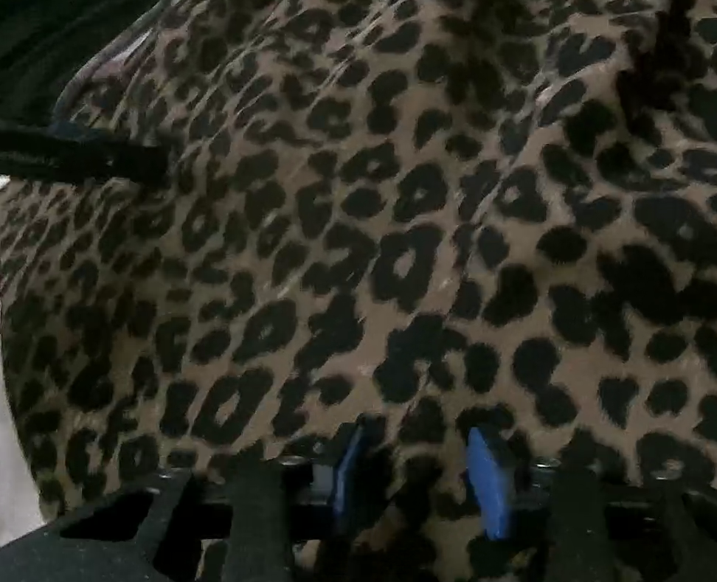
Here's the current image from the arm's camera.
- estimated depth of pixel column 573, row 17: 20 cm
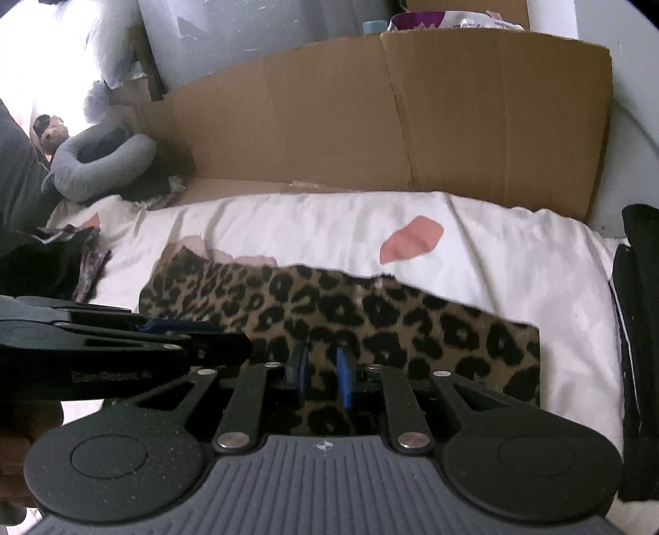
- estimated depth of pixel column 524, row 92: 20 cm
